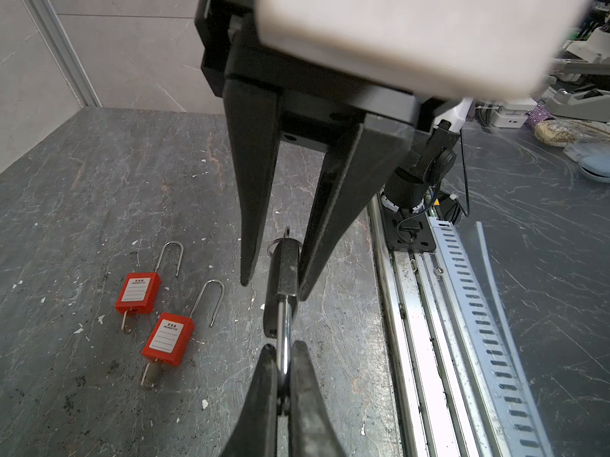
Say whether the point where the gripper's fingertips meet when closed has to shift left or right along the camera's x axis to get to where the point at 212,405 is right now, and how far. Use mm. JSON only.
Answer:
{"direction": "left", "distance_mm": 88}

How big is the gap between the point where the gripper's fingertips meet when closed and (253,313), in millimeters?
244

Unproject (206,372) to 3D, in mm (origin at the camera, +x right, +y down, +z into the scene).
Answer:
(-110, 149, 283)

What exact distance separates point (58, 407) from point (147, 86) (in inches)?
26.65

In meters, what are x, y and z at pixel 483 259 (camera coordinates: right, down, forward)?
(0.261, 0.041, 0.403)

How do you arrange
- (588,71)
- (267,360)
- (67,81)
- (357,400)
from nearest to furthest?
(267,360), (357,400), (67,81), (588,71)

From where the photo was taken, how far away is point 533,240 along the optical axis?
0.432 m

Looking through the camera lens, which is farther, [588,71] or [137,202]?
[588,71]

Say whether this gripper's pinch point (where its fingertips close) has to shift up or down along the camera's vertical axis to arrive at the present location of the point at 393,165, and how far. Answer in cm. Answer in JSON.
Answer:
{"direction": "up", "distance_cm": 6.8}

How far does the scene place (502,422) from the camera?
11.07 inches

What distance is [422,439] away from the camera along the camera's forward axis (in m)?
0.269

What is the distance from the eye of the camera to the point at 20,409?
0.807 feet

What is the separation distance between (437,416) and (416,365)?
1.77 inches

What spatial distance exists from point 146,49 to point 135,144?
0.791 ft

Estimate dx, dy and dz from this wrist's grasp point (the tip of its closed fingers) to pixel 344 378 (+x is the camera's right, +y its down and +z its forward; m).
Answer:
(0.051, 0.107, 0.198)

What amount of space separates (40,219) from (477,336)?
66.0 centimetres

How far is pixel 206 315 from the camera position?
321mm

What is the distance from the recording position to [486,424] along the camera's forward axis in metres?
0.280

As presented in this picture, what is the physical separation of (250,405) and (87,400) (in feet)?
1.023

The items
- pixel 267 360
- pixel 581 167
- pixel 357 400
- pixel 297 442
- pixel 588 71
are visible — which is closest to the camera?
pixel 297 442

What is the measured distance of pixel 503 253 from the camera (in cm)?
41.3

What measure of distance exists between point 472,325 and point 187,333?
346 millimetres

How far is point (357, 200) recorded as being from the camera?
0.328 feet

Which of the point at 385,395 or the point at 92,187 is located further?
the point at 92,187

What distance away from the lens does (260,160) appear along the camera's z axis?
92mm

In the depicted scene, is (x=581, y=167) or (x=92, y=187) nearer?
(x=92, y=187)

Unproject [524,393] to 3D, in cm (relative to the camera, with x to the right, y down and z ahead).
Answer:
(22.9, 16.2, 29.9)
